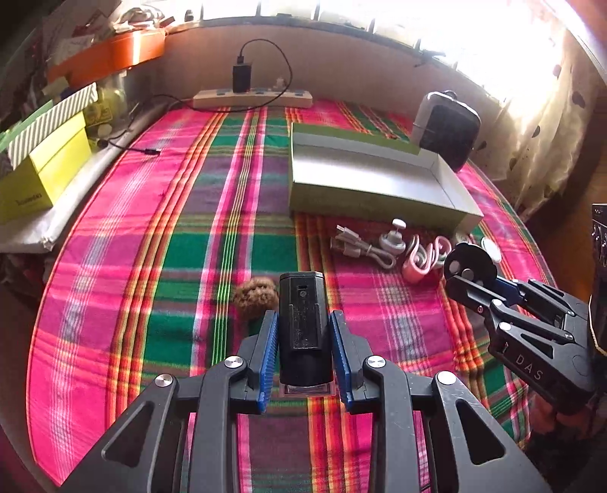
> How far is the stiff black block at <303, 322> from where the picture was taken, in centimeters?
Approximately 10.7 centimeters.
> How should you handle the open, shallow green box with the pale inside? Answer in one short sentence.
Grip it gently by one of its side walls so the thin sides don't bend.
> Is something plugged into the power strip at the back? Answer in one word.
Yes
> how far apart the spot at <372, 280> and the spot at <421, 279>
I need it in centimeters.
4.6 centimeters or so.
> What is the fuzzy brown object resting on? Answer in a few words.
A plaid cloth
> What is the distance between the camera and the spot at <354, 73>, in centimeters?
44.4 centimeters.
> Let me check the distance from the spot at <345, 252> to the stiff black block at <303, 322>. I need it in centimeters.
My estimate is 9.9 centimeters.
